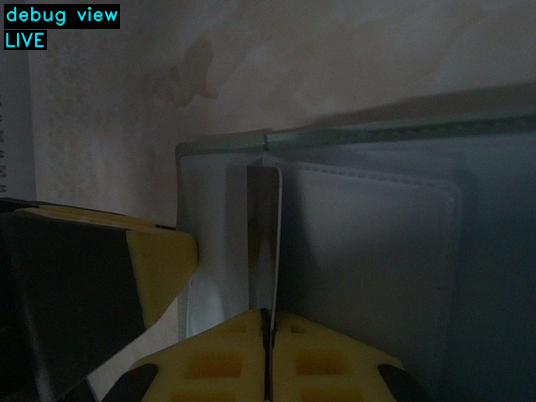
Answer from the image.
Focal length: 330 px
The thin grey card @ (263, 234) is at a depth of 102mm.
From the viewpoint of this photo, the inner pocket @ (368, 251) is 81mm away.
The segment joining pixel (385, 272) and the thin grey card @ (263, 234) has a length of 38mm.
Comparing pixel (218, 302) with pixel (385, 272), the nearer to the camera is pixel (385, 272).
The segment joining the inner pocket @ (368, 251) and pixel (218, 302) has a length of 79mm.
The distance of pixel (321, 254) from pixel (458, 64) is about 55mm.
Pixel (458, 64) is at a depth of 68mm.
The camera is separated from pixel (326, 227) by 90mm.
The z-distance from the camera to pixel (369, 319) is 82mm.
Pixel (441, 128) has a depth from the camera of 70mm.
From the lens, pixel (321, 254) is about 92mm away.
